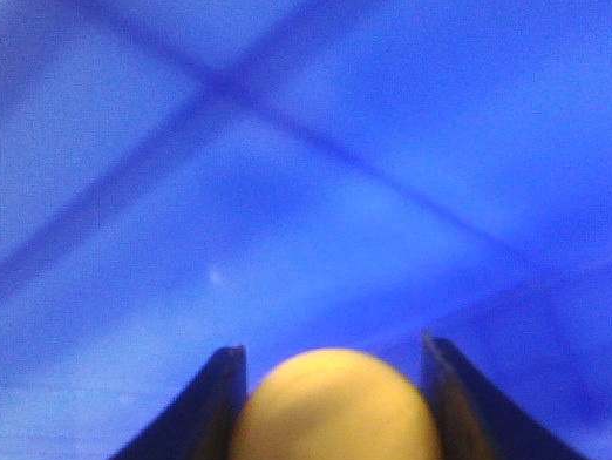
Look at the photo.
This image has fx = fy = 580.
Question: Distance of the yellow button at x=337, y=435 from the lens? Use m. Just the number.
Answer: 0.094

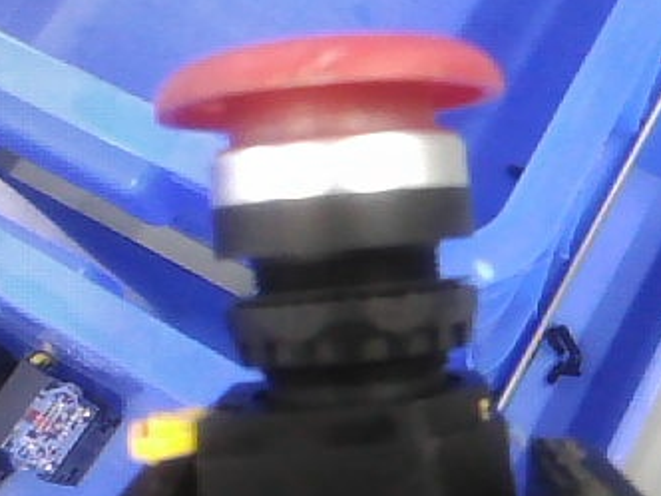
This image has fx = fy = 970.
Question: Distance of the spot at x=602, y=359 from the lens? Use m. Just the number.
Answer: 0.924

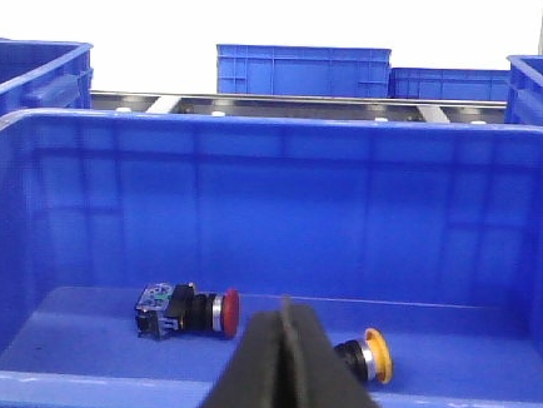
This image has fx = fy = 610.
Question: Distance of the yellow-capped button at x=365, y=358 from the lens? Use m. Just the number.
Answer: 0.429

